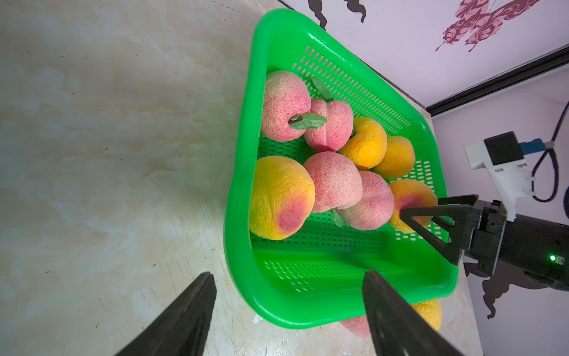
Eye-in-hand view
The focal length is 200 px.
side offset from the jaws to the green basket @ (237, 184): left: 0.032 metres
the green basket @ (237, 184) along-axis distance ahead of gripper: 0.049 metres
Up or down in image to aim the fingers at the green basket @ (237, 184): up
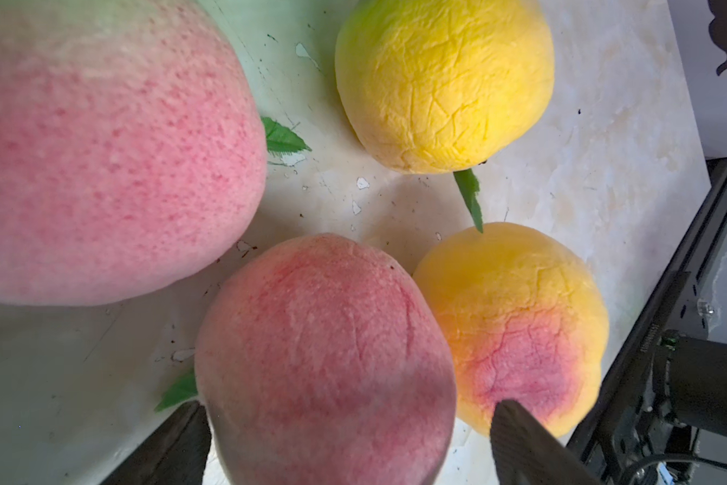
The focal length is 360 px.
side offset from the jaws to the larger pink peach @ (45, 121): left: 0.045 metres
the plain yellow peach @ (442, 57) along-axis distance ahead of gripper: 0.052 metres
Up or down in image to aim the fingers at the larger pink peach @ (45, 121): up
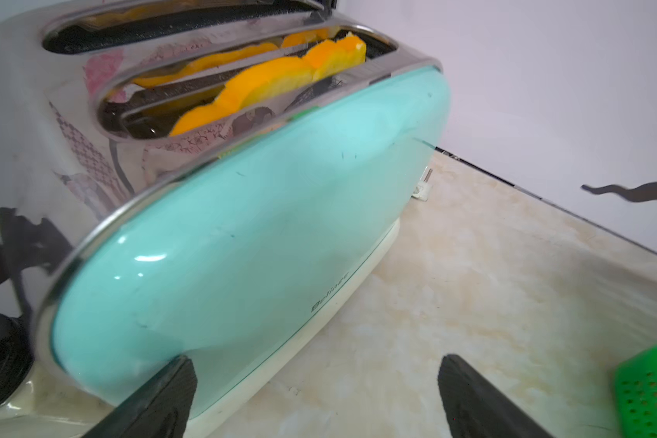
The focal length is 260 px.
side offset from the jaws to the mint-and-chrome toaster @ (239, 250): left: 0.025 metres
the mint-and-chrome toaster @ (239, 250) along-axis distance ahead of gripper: 0.013 metres
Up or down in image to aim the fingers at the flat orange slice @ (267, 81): up
